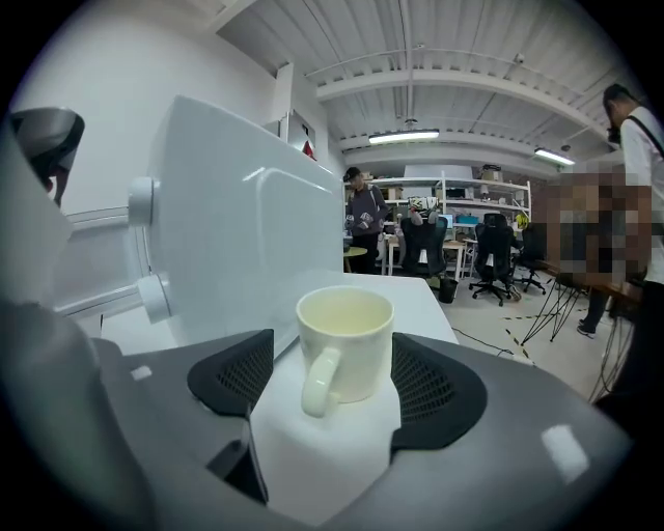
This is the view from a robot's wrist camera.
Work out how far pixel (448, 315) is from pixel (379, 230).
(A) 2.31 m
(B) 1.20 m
B
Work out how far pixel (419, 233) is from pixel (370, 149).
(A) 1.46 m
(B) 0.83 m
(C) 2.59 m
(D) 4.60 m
C
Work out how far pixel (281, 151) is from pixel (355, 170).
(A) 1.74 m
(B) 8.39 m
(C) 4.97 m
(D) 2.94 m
A
